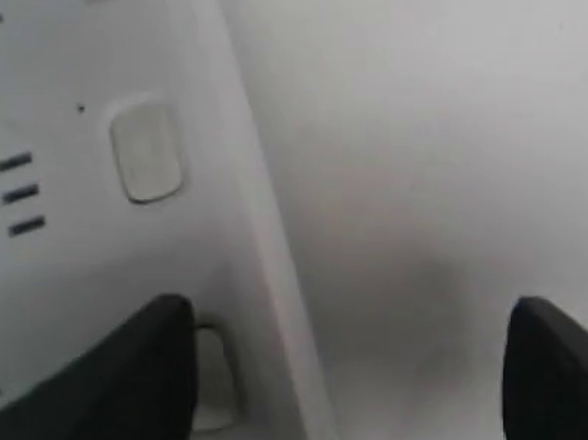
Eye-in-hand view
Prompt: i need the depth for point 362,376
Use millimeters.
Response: 152 millimeters.

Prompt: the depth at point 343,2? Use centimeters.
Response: 16.1 centimeters.

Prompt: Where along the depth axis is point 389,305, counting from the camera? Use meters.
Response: 0.152 meters.

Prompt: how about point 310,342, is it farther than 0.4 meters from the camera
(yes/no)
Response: No.

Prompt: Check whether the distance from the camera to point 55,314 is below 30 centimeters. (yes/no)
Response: Yes.

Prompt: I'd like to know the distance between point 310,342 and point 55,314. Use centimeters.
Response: 4.9 centimeters.

